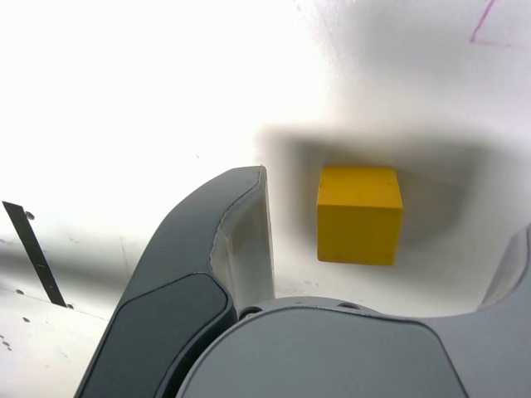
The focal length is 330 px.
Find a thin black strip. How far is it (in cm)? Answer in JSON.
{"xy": [15, 211], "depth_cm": 28.5}
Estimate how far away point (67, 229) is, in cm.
28.3
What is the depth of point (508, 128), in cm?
15.7
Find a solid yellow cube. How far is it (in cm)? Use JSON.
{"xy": [358, 199], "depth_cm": 16.1}
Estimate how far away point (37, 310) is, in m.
0.39
